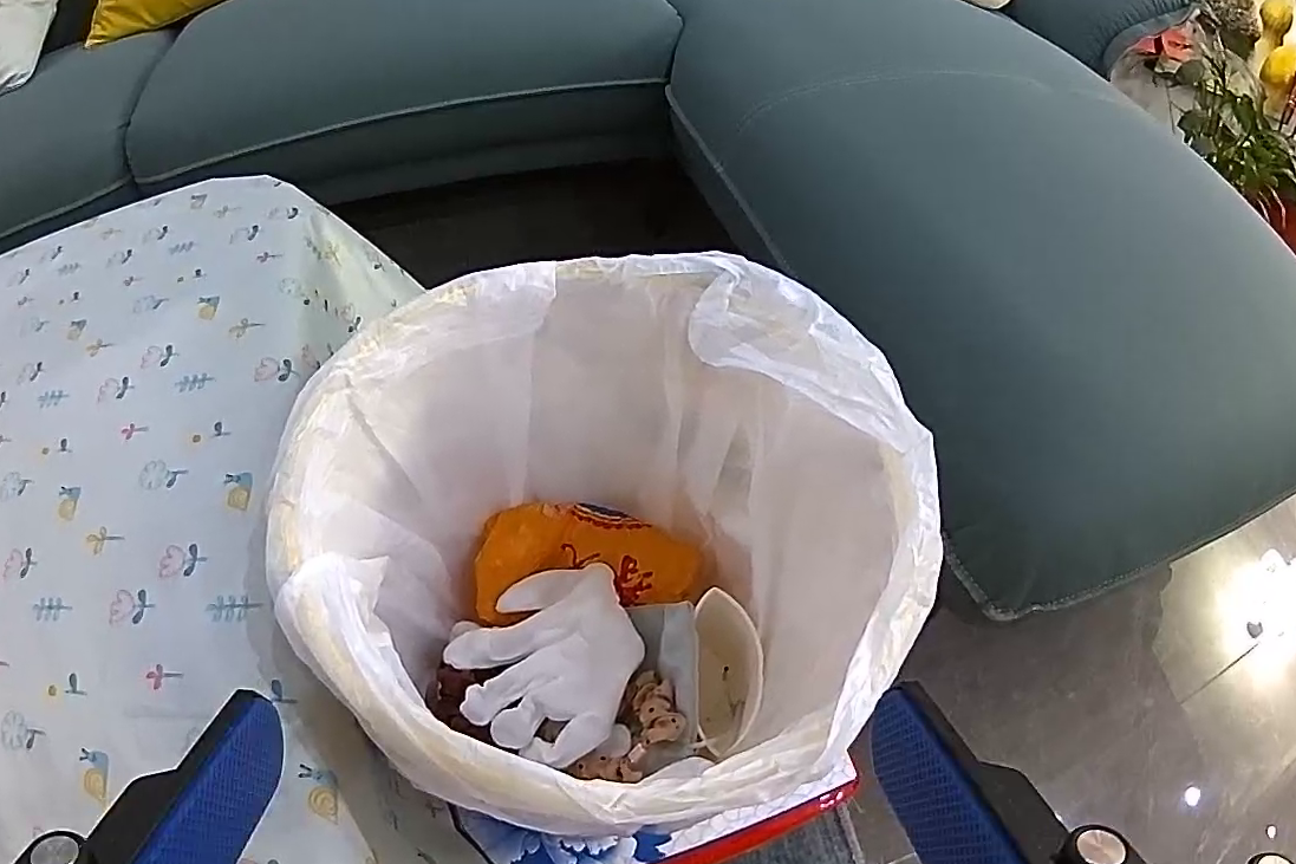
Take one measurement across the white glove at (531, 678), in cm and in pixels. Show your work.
Physical span ≈ 10.6 cm
Opposite edges: (461, 710), (637, 631)
Span in pixels = √((637 - 461)² + (710 - 631)²) = 193 px
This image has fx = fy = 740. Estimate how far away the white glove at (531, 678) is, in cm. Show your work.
Distance from the camera = focal length · physical span / span in pixels = 740 · 10.6 / 193 = 40.6 cm
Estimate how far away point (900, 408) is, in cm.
27.3
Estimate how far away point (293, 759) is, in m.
0.23
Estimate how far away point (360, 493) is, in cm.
31.0
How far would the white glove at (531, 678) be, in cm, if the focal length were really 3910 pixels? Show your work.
Distance from the camera = focal length · physical span / span in pixels = 3910 · 10.6 / 193 = 214.7 cm
